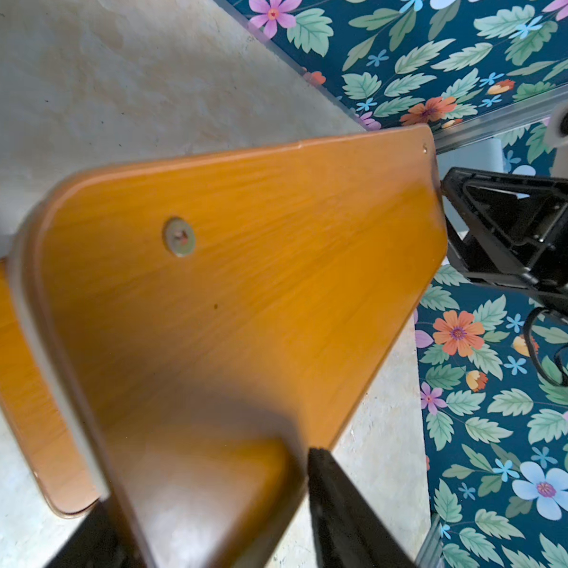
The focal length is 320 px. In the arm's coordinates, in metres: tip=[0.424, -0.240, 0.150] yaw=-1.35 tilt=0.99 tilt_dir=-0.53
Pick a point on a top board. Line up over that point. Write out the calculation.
Top board: at (240, 294)
Going straight down, the gripper lands at: (237, 465)
Gap right in the image ~ -0.013 m
Gap up in the image ~ 0.046 m
Image right, in the arm's axes = (cos(yaw), sin(yaw)) = (cos(-1.35), sin(-1.35)) = (0.219, -0.976)
Image up, in the arm's axes = (-sin(yaw), cos(yaw)) = (0.976, 0.219)
Move = gap right * image right + gap up * image up = -0.013 * (0.219, -0.976) + 0.046 * (0.976, 0.219) = (0.042, 0.023) m
Target = tip + move = (0.424, -0.240) + (0.042, 0.023) = (0.466, -0.217) m
Length of the move = sqrt(0.042**2 + 0.023**2) = 0.048 m
Already lined up (within 0.02 m)? 0.048 >= 0.02, so no
